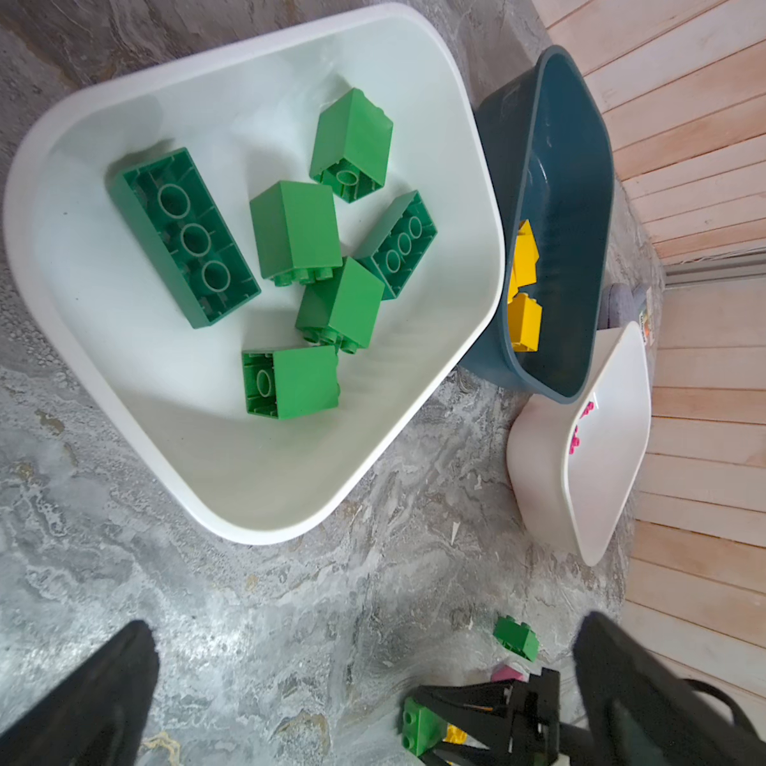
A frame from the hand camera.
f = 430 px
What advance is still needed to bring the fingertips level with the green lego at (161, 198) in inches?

Looks like 5.3 inches.

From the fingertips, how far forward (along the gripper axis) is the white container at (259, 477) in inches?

4.5 inches or so.

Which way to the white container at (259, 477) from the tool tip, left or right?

Going by the photo, left.

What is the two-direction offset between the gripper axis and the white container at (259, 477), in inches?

To line the gripper up with the white container at (259, 477) in its own frame, it should move 2.0 inches to the left and 1.7 inches down.

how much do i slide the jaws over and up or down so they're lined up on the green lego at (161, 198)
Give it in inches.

It needs 3.2 inches to the left and 3.0 inches up.

